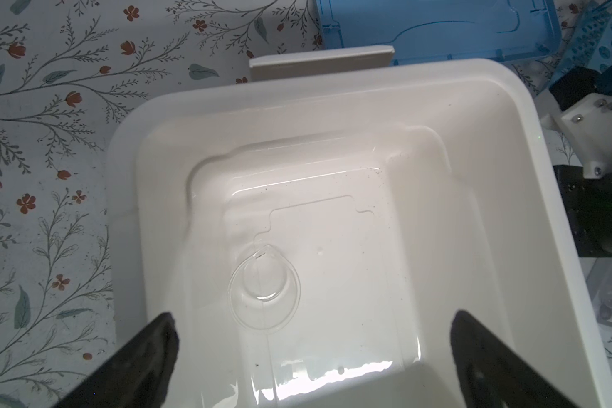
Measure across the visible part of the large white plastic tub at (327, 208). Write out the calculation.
Actual size ≈ 23.8 cm
Edges: (112, 271), (569, 236)
Size in the image = √((569 - 112)² + (271 - 236)²) = 458 px
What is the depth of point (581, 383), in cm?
15.7
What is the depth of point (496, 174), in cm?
19.0
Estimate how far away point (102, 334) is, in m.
0.264
